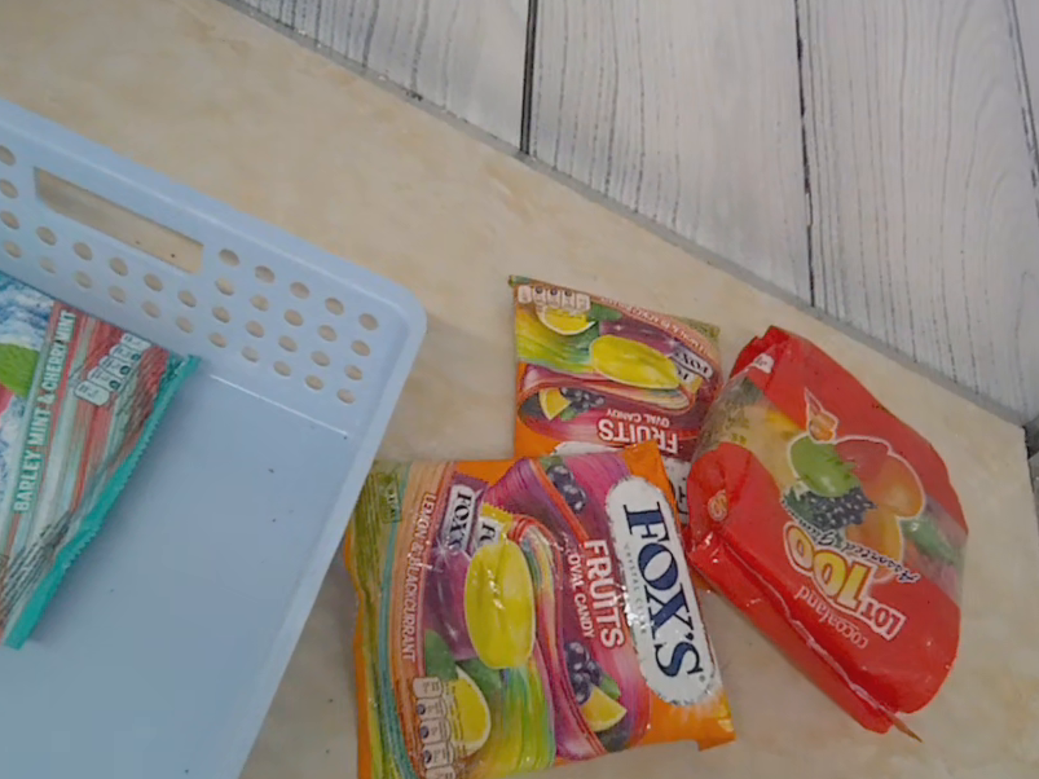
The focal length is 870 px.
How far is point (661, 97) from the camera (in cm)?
54.2
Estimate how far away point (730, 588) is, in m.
0.390
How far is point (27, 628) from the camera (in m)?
0.291
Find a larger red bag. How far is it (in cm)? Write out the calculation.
Location: (826, 506)
Edge pixels: (709, 419), (958, 639)
Apparent size = sqrt((958 - 709)^2 + (639 - 419)^2) = 332 px
Actual size: about 14.9 cm
Distance from the camera = focal length * actual size / apparent size = 870 * 14.9 / 332 = 39.0 cm
